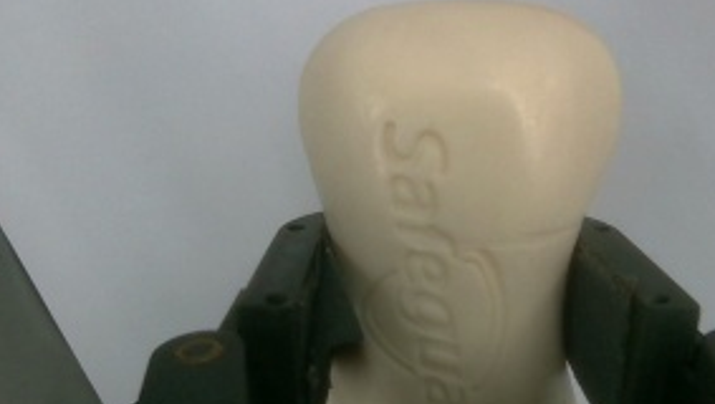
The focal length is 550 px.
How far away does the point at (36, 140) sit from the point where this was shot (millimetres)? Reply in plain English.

179 millimeters from the camera.

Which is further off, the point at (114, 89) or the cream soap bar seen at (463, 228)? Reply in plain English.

the point at (114, 89)

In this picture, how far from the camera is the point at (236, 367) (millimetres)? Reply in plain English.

65 millimeters.

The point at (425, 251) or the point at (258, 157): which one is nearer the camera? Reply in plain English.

The point at (425, 251).

